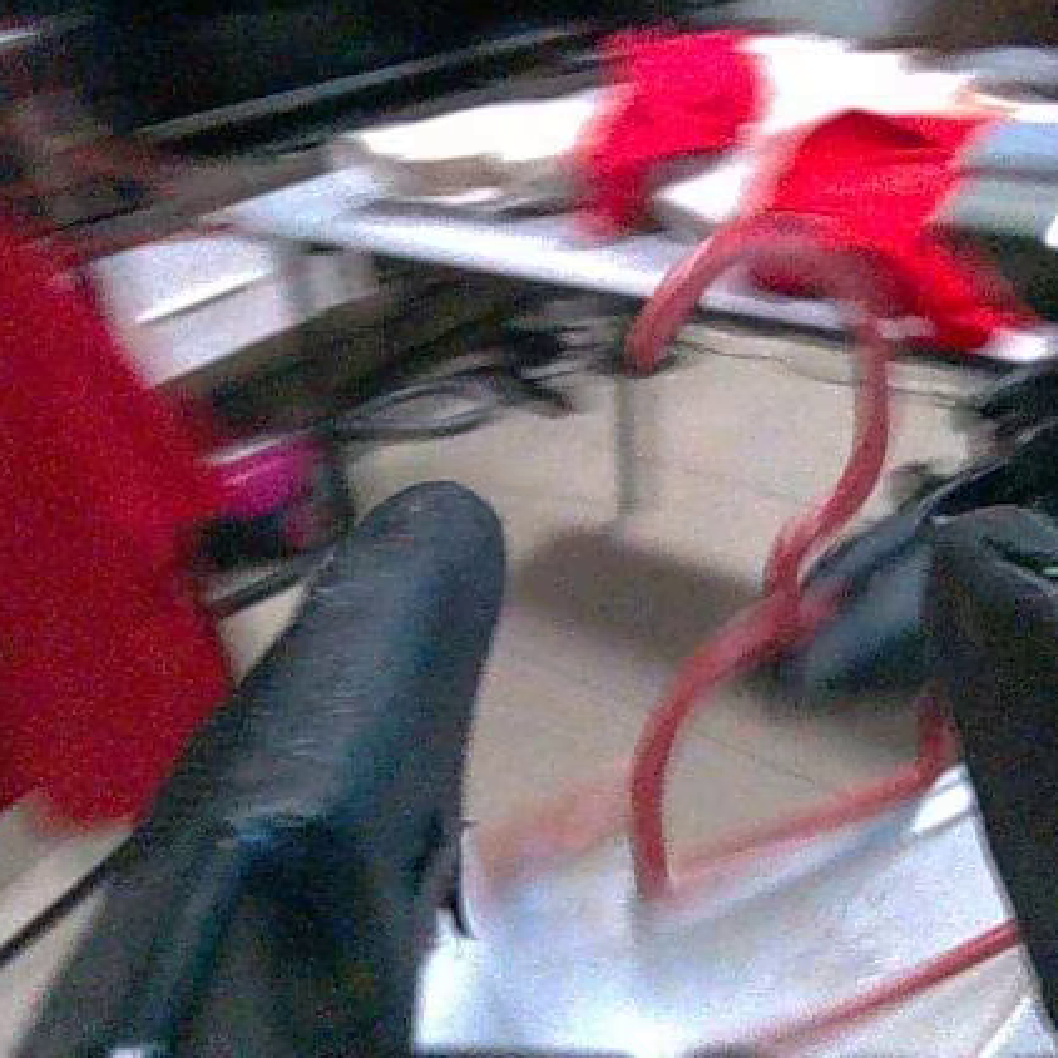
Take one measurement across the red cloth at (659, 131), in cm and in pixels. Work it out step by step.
Real size ≈ 12.3 cm
Edge pixels: (587, 131), (738, 131)
Size in the image = 738 - 587 = 151 px
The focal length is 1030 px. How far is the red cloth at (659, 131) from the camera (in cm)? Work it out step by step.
Depth = focal length * real size / size in the image = 1030 * 12.3 / 151 = 83.9 cm
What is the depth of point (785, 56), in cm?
92.1
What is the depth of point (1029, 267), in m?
0.22
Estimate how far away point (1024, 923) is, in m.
0.08
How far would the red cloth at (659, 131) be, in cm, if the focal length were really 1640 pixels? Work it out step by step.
Depth = focal length * real size / size in the image = 1640 * 12.3 / 151 = 133.6 cm
